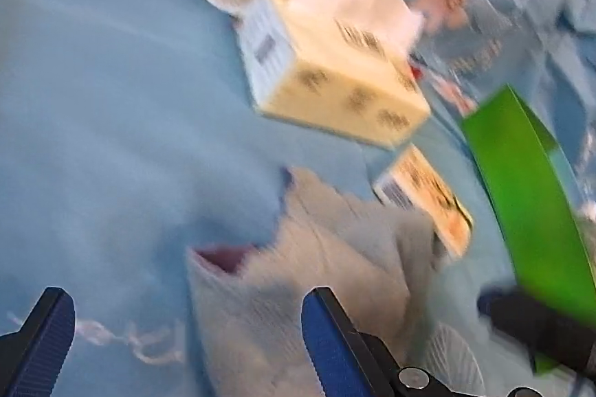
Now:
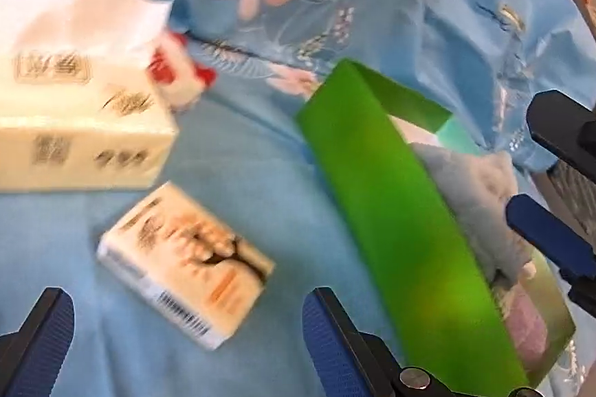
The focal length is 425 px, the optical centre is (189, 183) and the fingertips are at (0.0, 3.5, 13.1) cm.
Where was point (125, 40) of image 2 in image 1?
[395, 33]
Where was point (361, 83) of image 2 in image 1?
[518, 104]
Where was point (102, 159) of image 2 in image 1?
[383, 117]
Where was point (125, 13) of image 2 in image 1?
[397, 13]
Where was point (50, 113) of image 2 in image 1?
[369, 74]
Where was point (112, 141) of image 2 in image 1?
[395, 107]
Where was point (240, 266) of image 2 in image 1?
[460, 214]
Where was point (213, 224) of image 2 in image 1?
[442, 182]
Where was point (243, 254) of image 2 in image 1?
[459, 207]
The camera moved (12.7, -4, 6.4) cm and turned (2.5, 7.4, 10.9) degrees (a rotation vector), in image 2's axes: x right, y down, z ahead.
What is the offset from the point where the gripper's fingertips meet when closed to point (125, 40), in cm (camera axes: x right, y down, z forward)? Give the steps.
Same point in image 1: (395, 33)
Lens distortion: too large to triangulate
Depth ~ 22.4 cm
Right of the camera ~ -3.5 cm
Down from the camera ~ -8.0 cm
From the fingertips = (right, down, depth) - fingertips = (-3.5, -8.0, 22.4) - (0.0, 3.5, 13.1) = (-3.5, -11.5, 9.3) cm
Would closing now pinch that exact spot? no
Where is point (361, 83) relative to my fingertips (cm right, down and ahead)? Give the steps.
Same point in image 1: (518, 104)
Lens distortion: too large to triangulate
Depth ~ 28.4 cm
Right of the camera ~ 12.5 cm
Down from the camera ~ -7.3 cm
From the fingertips = (right, down, depth) - fingertips = (12.5, -7.3, 28.4) - (0.0, 3.5, 13.1) = (12.5, -10.8, 15.3) cm
Would closing now pinch that exact spot? no
